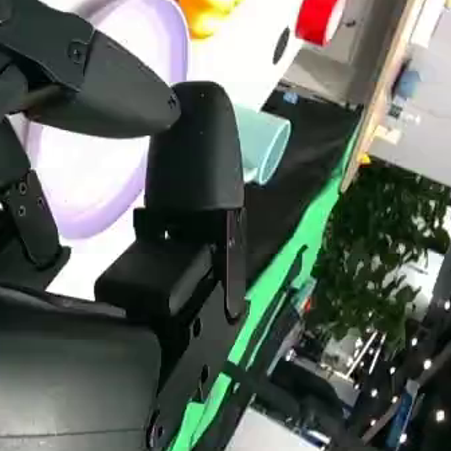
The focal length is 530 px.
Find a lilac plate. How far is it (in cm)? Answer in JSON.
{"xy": [93, 177], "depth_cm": 44.2}
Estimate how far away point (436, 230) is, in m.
3.649
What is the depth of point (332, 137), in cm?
117.3
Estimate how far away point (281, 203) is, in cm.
103.3
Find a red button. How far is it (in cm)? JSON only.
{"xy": [321, 12], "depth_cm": 76.8}
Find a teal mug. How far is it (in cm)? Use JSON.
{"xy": [263, 145], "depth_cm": 57.1}
